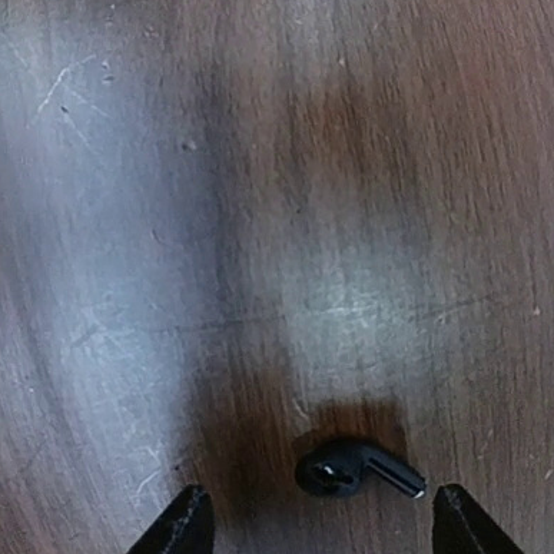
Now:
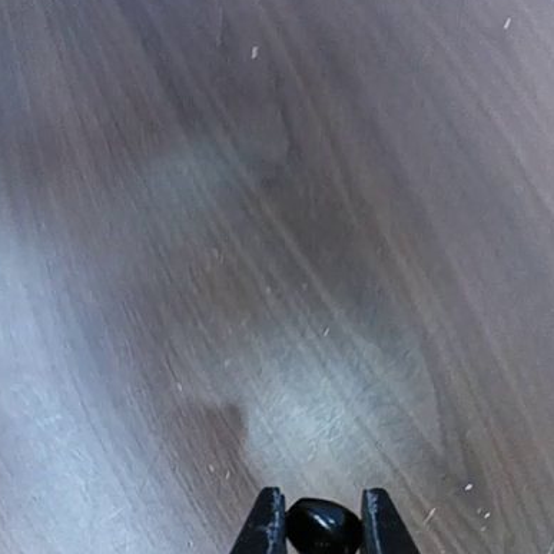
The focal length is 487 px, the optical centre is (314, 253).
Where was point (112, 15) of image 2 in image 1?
out of view
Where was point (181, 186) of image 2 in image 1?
out of view
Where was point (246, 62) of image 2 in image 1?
out of view
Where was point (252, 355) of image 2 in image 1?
out of view
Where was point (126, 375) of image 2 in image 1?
[455, 267]
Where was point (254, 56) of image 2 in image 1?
out of view
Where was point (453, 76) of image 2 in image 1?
out of view
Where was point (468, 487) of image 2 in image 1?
out of view
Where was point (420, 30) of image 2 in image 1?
out of view
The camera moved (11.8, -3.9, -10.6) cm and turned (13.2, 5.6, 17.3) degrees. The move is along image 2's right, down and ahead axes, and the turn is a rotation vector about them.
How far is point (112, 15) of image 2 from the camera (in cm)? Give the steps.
Match in image 1: out of view, so can't triangulate
Estimated depth ≈ 27.0 cm
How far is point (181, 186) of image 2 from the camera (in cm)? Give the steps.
Match in image 1: out of view, so can't triangulate
Estimated depth ≈ 24.9 cm
